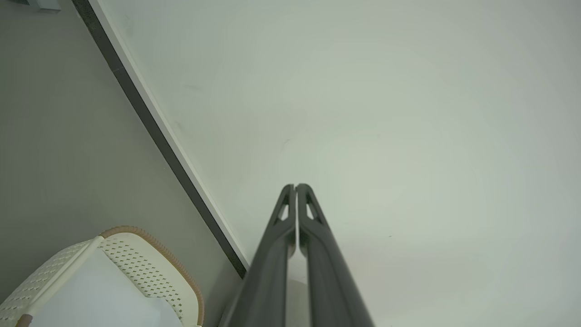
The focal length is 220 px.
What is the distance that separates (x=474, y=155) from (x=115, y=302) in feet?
2.865

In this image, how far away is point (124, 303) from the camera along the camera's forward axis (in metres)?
0.415

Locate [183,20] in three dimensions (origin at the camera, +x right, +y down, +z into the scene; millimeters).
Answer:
(-243, -350, 489)

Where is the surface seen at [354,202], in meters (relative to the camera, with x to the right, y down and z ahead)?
(0.197, 0.088, 0.674)

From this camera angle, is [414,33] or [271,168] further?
[271,168]

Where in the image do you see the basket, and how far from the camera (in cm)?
(150, 273), 45.7 cm

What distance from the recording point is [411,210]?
664mm

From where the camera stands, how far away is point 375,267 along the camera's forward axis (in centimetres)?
80.1

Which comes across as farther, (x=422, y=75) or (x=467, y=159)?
(x=467, y=159)

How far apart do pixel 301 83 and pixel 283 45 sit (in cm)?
9.2

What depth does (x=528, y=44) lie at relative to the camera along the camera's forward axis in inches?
16.81

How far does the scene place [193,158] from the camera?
66.8 centimetres

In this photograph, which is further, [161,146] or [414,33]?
[161,146]

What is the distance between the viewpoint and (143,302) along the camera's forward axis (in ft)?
1.517

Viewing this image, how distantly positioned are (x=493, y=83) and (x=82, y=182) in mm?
916

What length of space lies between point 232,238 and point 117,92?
1.841 feet

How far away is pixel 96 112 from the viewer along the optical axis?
50.0cm

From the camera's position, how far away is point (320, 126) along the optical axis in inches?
22.62
